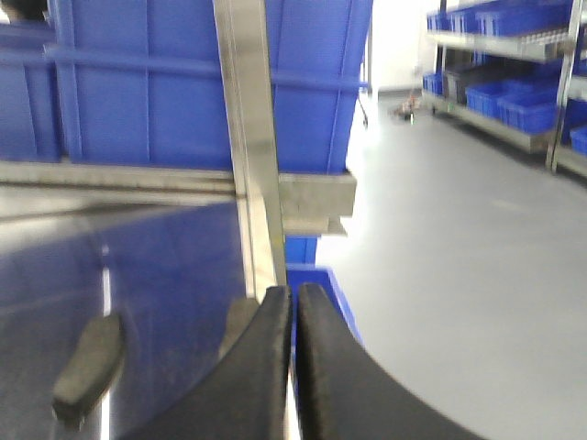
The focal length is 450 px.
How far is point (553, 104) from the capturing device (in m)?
2.83

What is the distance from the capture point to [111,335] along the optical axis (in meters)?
0.37

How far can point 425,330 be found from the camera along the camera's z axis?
1600mm

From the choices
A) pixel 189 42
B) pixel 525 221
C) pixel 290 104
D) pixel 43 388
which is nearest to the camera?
pixel 43 388

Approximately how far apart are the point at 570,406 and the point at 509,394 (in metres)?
0.16

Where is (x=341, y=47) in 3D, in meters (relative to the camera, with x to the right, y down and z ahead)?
(0.075, -0.243, 0.690)

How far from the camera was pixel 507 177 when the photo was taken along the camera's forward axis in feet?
9.33

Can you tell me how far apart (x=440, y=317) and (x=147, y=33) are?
55.86 inches

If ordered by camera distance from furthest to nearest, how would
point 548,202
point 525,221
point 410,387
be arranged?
point 548,202 > point 525,221 > point 410,387

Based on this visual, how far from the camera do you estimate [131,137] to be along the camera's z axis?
2.323 feet

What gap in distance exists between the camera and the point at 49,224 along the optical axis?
608 mm

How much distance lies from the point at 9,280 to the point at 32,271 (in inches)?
0.87

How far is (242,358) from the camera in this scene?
8.1 centimetres

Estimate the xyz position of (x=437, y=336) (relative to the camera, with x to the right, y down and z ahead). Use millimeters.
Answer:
(501, 450, 1567)

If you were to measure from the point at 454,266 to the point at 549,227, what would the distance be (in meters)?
0.63

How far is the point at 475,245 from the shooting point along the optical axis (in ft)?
6.93

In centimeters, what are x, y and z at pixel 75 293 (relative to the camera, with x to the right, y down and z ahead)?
(-21.2, 8.6, 44.6)

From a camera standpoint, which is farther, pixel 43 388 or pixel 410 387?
pixel 410 387

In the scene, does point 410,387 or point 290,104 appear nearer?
point 290,104

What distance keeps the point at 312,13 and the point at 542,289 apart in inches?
62.29

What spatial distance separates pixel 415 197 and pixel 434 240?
0.51 meters

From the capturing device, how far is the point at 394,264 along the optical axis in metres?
2.01

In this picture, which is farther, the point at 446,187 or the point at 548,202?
the point at 446,187
